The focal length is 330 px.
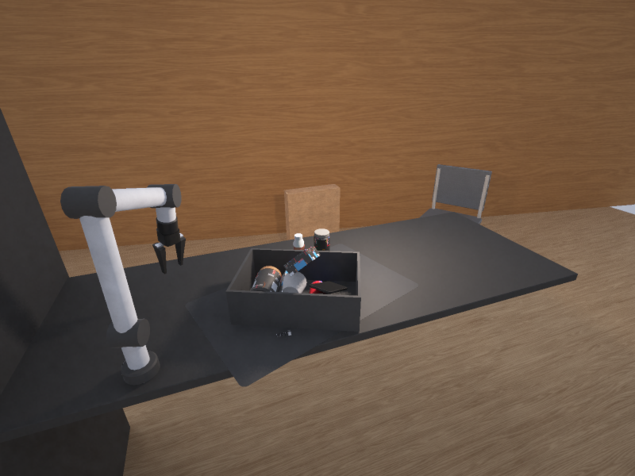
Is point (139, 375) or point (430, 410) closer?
point (139, 375)

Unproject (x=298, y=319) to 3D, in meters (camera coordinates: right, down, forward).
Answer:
(-0.054, 0.235, 0.961)

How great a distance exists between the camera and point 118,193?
27.76 inches

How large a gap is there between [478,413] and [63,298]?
1.886 m

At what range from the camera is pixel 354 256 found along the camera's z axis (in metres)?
1.139

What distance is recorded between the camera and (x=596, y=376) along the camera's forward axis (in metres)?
1.873

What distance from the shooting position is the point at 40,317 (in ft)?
3.311

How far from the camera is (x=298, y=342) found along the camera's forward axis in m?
0.925

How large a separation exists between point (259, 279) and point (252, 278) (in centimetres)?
18.4

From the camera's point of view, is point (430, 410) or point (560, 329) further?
point (560, 329)

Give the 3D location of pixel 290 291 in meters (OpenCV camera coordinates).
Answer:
(-0.080, 0.157, 0.974)

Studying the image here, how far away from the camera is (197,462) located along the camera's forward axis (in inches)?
58.48

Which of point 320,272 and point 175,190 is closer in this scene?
point 175,190

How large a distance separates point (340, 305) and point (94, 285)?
900 millimetres

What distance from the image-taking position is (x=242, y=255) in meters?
1.372

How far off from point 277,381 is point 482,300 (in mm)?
1250

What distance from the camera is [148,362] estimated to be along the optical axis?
821mm
